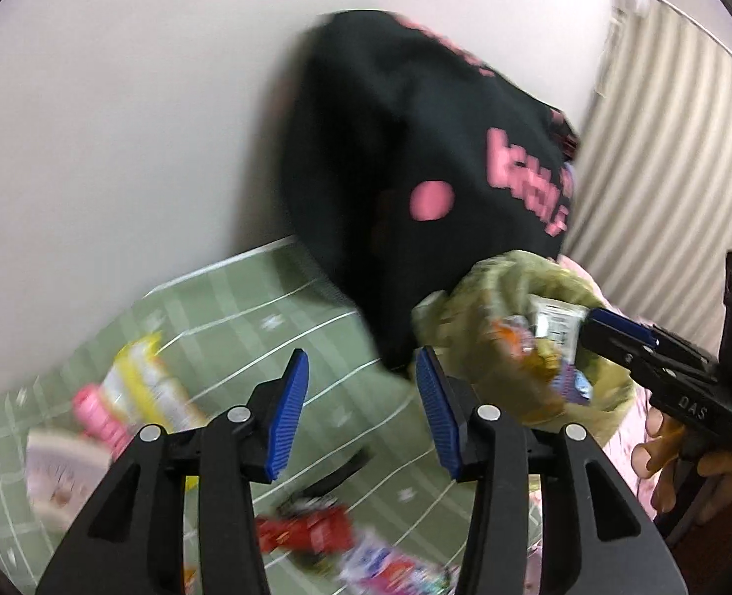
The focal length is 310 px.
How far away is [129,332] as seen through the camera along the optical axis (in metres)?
0.197

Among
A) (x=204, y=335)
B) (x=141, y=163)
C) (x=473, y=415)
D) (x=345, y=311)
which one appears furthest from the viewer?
(x=345, y=311)

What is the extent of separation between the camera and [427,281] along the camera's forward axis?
28.9 cm

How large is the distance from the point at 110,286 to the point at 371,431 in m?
0.251

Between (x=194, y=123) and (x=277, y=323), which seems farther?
(x=277, y=323)

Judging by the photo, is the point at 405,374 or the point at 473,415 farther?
the point at 405,374

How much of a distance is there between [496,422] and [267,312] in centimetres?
21.8

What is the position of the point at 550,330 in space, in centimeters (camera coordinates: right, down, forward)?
(21.6, 4.1, 30.7)

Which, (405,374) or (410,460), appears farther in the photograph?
(405,374)

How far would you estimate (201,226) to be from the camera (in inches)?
8.86

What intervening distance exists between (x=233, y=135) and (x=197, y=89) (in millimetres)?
50

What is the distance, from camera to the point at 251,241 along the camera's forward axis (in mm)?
275

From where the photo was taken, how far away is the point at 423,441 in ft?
0.797

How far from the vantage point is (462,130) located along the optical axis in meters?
0.235

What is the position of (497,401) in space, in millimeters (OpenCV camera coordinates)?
(106, 84, 219)

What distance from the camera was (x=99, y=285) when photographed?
0.176 metres

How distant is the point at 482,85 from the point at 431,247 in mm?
188

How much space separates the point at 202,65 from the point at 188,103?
0.029 metres

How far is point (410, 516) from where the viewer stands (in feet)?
0.678

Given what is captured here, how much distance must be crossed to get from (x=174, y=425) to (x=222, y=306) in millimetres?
111

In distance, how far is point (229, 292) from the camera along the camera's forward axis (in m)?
0.246

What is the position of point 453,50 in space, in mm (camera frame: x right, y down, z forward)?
(89, -245, 220)

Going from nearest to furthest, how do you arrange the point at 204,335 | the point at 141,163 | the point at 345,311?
the point at 141,163
the point at 204,335
the point at 345,311
